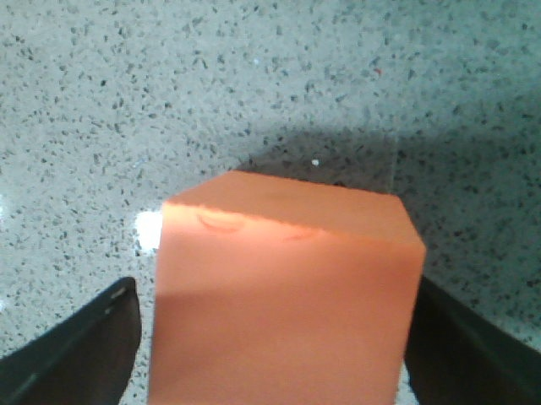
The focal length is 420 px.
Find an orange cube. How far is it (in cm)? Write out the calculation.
Location: (288, 278)
Edge pixels: (157, 285), (414, 301)
Apparent size = √((414 - 157)² + (301 - 285)²) = 257 px
Physical size ≈ 5.9 cm
Distance = focal length × physical size / apparent size = 420 × 5.9 / 257 = 9.6 cm
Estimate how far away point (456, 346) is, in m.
0.085
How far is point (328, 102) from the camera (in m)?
0.144
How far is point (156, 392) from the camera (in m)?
0.104
